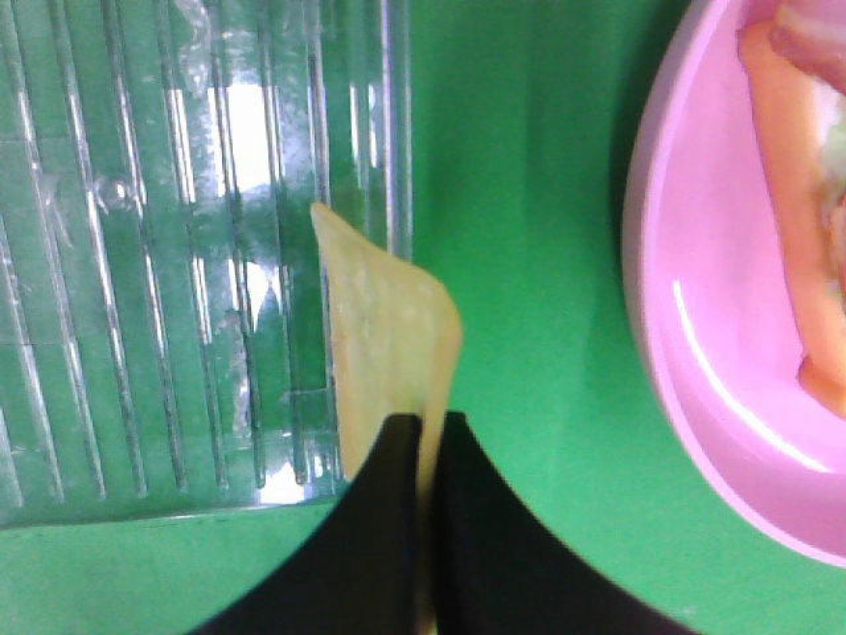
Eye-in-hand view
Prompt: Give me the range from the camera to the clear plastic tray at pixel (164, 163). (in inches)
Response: The picture puts the clear plastic tray at pixel (164, 163) at a depth of 6.2 inches.

